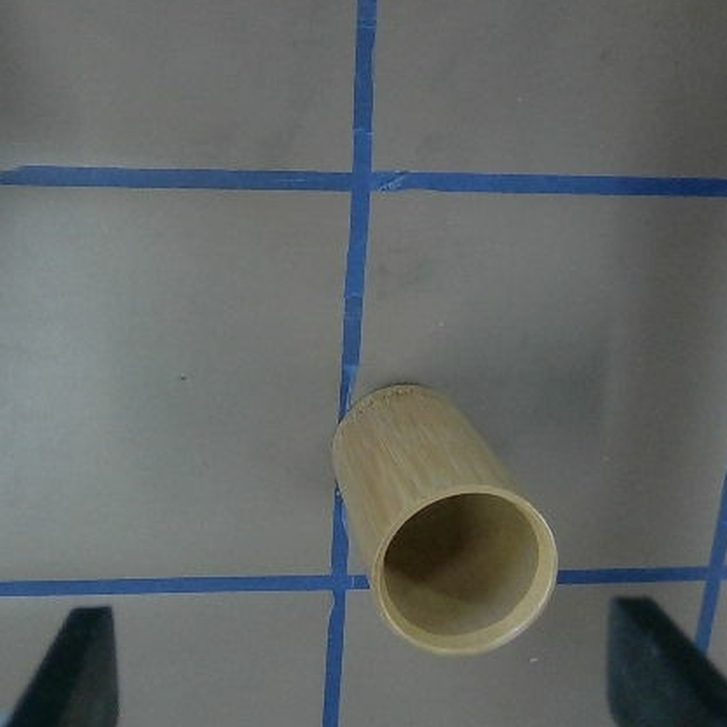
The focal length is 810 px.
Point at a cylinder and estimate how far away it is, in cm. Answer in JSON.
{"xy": [457, 551], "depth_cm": 41.4}
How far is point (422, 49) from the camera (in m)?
0.411
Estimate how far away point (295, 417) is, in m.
0.458
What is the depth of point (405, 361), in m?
0.455
